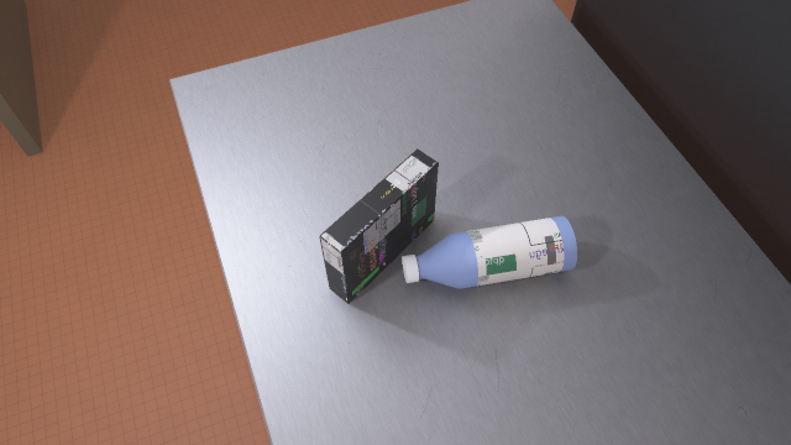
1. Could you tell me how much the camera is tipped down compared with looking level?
56 deg
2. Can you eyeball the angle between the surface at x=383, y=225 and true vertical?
0 deg
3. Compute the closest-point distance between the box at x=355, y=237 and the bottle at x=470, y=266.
0.7 in
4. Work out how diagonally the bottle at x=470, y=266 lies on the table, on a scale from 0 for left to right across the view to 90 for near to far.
11 deg
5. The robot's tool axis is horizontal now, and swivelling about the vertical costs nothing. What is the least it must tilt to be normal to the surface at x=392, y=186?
90 deg
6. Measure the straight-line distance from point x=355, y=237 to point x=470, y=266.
5.2 in
